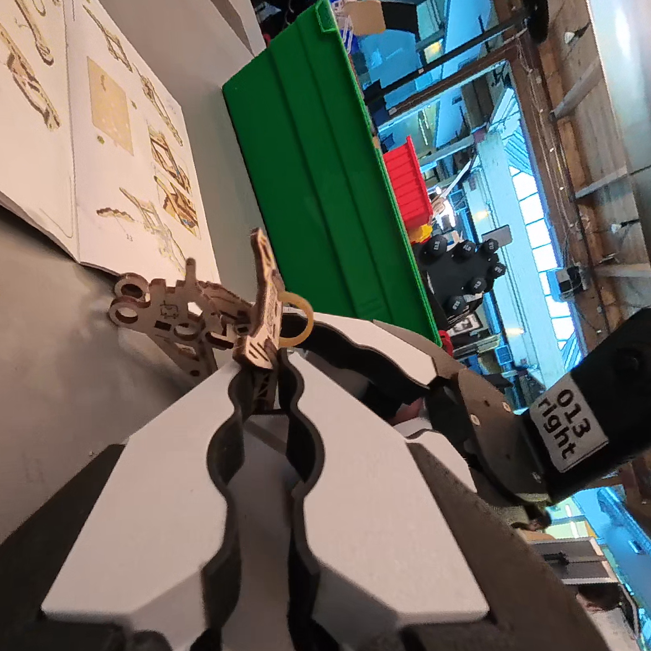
the point at (575, 40) observed depth = 237.7 in
camera-to-point at (293, 341) distance = 6.6 in
the point at (44, 491) distance from lens = 4.3 in
the point at (470, 303) depth value = 80.1 in
the point at (44, 491) → the point at (575, 40) length = 285.4 in
proximity winner the point at (394, 231) vs the point at (136, 222) = The point at (136, 222)
the point at (470, 303) to the point at (136, 222) straight line = 77.4 in
